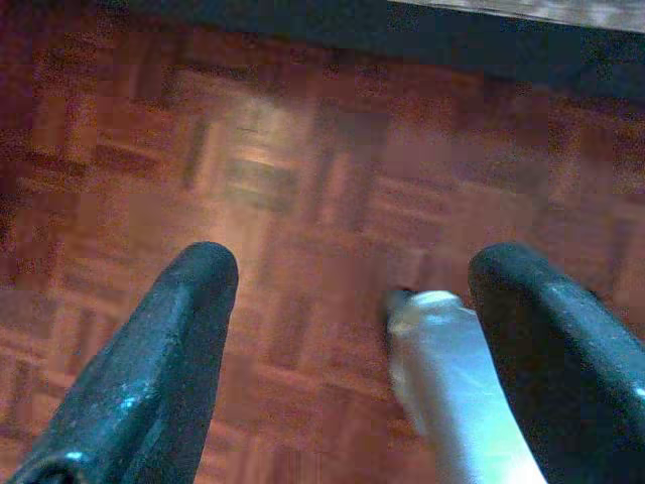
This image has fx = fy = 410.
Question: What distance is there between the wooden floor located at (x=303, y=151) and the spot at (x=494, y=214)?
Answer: 12.5 inches.

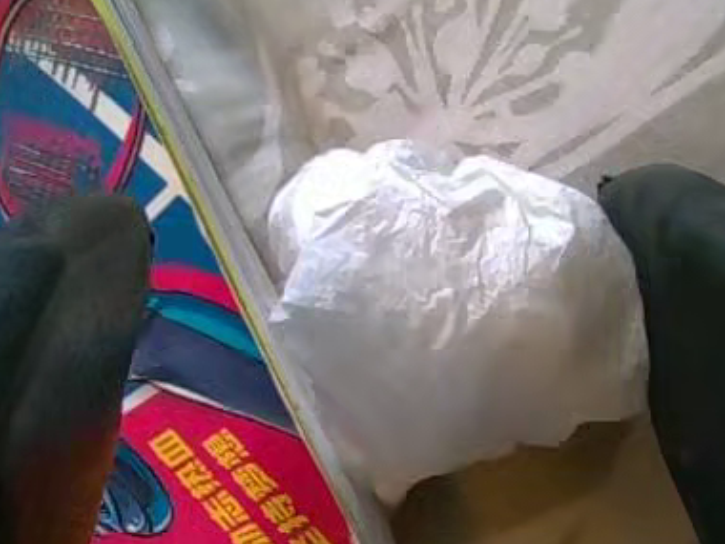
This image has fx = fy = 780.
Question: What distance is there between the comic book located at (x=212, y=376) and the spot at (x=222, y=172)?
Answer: 1.3 inches.

